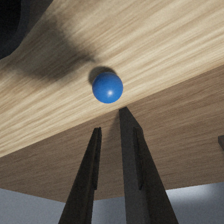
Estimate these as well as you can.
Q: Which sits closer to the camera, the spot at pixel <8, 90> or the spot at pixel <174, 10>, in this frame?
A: The nearer one is the spot at pixel <174, 10>.
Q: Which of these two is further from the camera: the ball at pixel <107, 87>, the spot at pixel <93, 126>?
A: The spot at pixel <93, 126>, by depth.
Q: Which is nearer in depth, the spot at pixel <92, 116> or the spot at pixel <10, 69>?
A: I'd say the spot at pixel <10, 69>.
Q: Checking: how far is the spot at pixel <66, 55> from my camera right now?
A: Depth: 15.9 cm.
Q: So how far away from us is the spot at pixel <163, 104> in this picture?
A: It's about 132.8 cm away.
